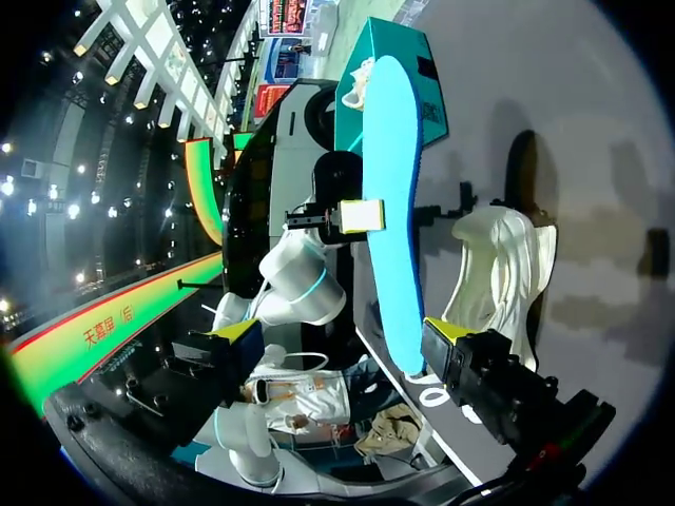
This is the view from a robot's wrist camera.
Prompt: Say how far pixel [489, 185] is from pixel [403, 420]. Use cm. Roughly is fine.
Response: ~182 centimeters.

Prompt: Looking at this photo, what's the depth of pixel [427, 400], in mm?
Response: ~217 millimeters.

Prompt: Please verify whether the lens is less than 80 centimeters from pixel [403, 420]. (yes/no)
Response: No.

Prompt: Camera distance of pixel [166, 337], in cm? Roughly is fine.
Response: ~503 centimeters.

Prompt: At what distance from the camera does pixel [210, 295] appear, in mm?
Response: ~6004 millimeters.

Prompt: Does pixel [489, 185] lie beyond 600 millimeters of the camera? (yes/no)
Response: No.

